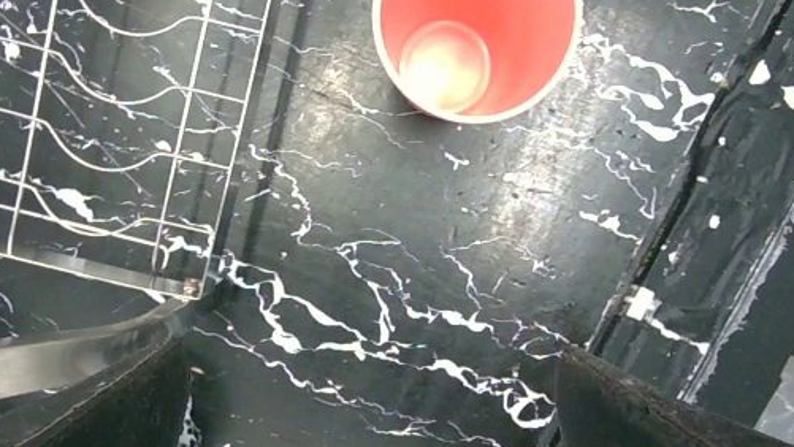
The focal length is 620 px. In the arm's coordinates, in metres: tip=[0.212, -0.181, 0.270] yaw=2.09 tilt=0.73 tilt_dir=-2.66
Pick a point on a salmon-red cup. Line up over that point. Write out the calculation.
Salmon-red cup: at (476, 0)
Going straight down, the gripper lands at: (362, 250)
Error right in the picture ≈ 0.062 m
Error up in the picture ≈ 0.140 m
Picture right, in the arm's axes = (cos(yaw), sin(yaw)) = (cos(2.09), sin(2.09)) = (-0.496, 0.868)
Picture up, in the arm's axes = (-sin(yaw), cos(yaw)) = (-0.868, -0.496)
Move = error right × picture right + error up × picture up = 0.062 × (-0.496, 0.868) + 0.140 × (-0.868, -0.496) = (-0.152, -0.016) m
Target = tip + move = (0.212, -0.181) + (-0.152, -0.016) = (0.060, -0.197) m
Length of the move = √((-0.152)² + (-0.016)²) = 0.153 m
Lined up before the move (within 0.02 m)? 0.153 ≥ 0.02, so no
